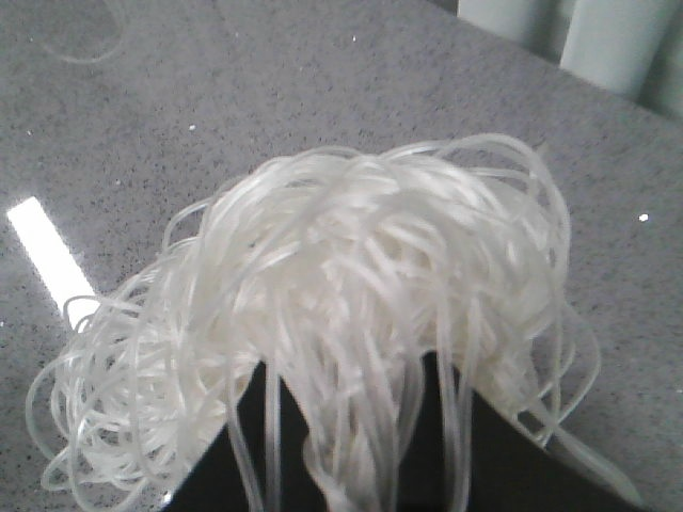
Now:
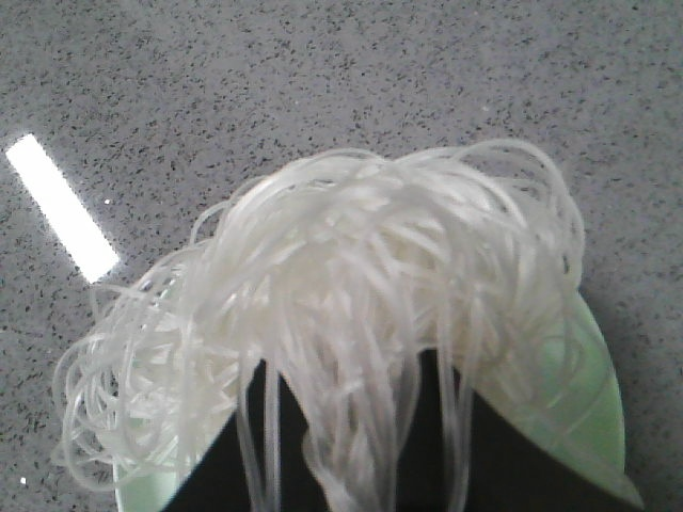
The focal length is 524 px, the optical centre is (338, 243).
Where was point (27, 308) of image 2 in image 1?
hidden
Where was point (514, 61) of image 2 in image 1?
hidden
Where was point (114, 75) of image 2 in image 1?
[197, 184]
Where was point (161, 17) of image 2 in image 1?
[230, 146]
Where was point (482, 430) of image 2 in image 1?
on the gripper
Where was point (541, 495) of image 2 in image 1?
on the gripper
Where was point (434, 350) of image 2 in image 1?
on the gripper
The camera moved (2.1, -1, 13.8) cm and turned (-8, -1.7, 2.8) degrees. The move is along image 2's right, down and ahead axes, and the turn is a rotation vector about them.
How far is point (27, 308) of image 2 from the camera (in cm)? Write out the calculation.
Match in image 1: hidden, so can't triangulate
Depth ≈ 25.8 cm
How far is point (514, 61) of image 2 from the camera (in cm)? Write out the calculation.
Match in image 1: hidden, so can't triangulate
Depth ≈ 26.7 cm
